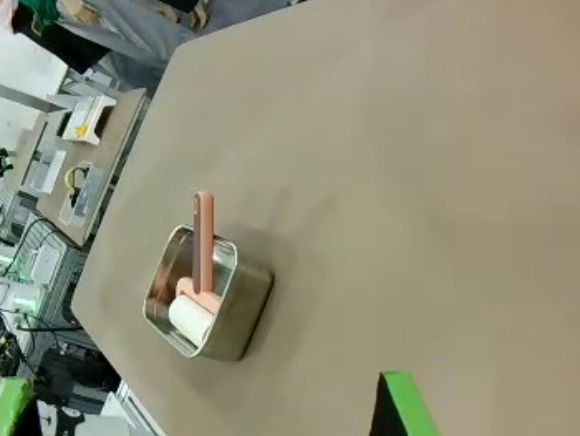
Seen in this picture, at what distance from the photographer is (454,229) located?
1.496 feet

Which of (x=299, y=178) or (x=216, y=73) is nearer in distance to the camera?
(x=299, y=178)

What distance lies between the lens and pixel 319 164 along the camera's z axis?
2.095 ft

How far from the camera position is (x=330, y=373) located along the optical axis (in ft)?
1.648

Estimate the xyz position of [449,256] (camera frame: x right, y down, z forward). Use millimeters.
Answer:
(123, 28, 450)

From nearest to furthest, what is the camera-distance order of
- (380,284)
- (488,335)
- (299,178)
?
1. (488,335)
2. (380,284)
3. (299,178)

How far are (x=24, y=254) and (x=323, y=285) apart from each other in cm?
225.4

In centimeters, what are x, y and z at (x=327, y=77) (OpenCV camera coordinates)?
(4.5, -16.3, 68.7)

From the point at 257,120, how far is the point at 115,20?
1826mm

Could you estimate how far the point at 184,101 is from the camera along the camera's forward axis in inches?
41.16

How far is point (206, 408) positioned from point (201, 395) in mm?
21

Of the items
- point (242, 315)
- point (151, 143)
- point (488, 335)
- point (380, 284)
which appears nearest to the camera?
point (488, 335)

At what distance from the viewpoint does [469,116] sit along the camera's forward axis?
486 mm

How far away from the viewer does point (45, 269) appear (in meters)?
2.023

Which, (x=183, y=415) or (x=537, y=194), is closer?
(x=537, y=194)

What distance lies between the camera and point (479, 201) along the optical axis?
0.445 metres

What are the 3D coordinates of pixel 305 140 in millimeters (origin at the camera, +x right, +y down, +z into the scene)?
(19, -88, 677)

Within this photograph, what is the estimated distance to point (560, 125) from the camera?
1.334 feet

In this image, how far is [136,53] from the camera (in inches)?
101.74

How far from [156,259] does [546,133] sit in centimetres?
62.5

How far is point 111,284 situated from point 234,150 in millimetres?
367

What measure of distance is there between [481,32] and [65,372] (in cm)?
239.1

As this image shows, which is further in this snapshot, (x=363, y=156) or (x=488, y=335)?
(x=363, y=156)
